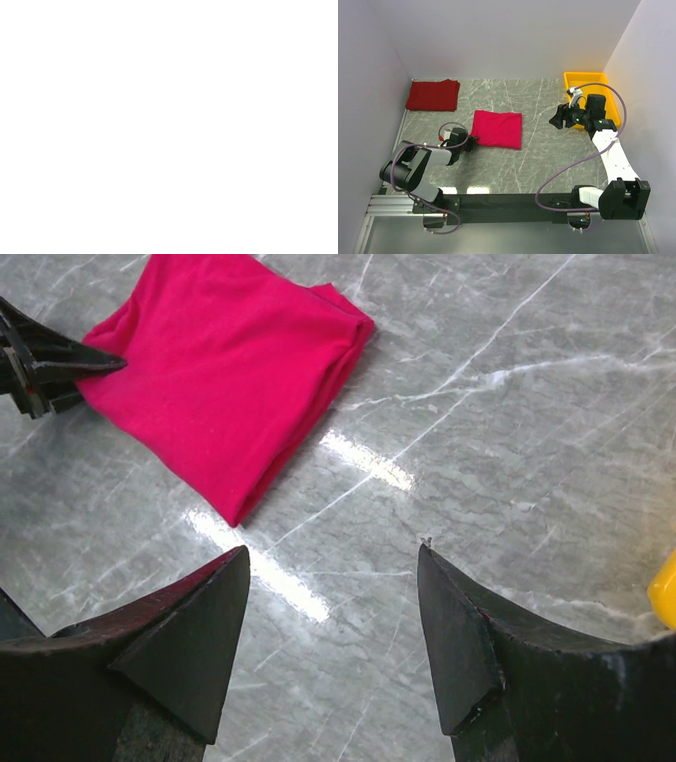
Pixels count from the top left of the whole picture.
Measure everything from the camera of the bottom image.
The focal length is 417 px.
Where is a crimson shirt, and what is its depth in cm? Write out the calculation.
Location: (222, 360)
Edges: (148, 448), (285, 279)
Size in the image = √((285 − 148)² + (448 − 279)²) = 218 px
Physical size ≈ 20.2 cm
Distance from the camera = focal length × physical size ÷ size in the image = 417 × 20.2 ÷ 218 = 38.6 cm
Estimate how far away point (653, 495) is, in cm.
28.8
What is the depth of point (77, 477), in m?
0.44
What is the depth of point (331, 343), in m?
0.35
